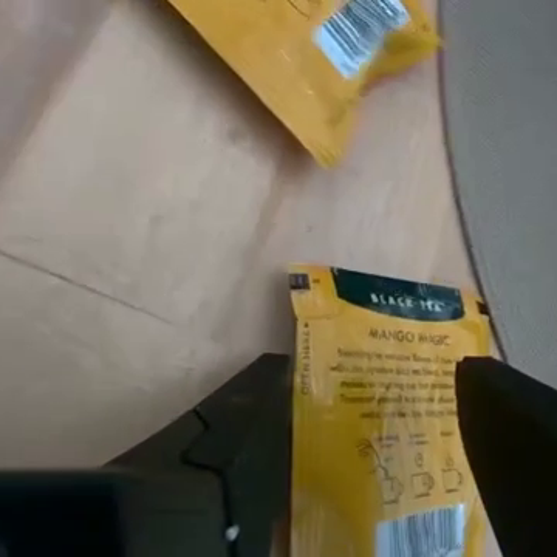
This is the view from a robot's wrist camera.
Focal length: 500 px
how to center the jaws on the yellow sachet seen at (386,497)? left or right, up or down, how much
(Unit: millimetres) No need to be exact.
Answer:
right 2 mm; down 20 mm
